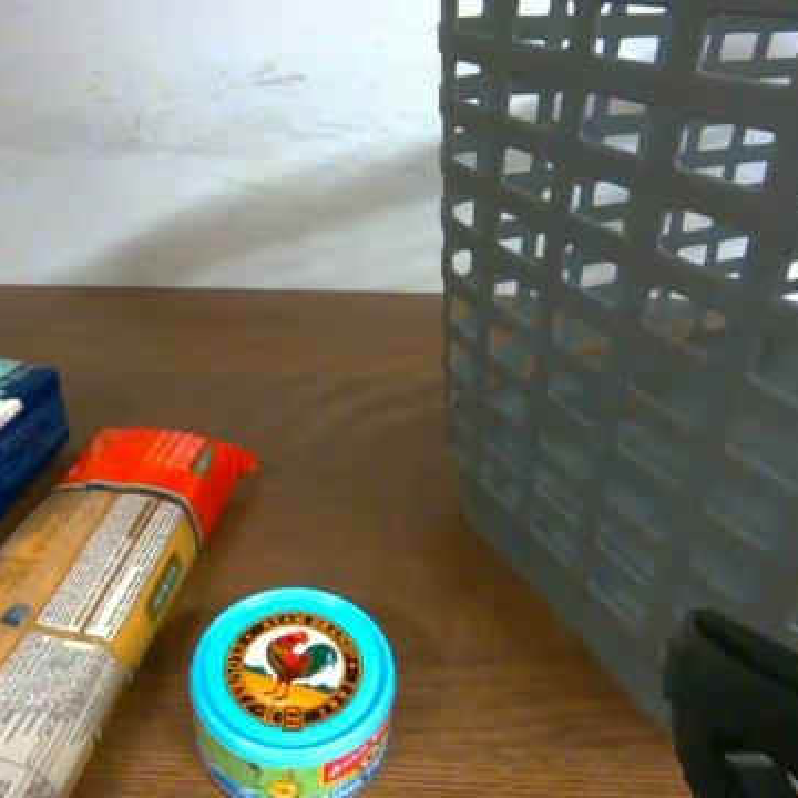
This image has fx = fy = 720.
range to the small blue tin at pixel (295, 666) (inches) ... 10.1
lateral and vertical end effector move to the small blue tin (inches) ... 0.3 to the left, 5.0 down
